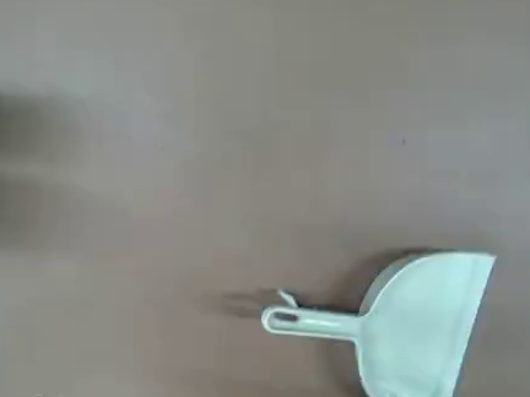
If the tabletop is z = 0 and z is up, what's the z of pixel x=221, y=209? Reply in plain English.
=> It's 0.000 m up.
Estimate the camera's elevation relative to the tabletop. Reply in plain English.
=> The camera is at 0.603 m.
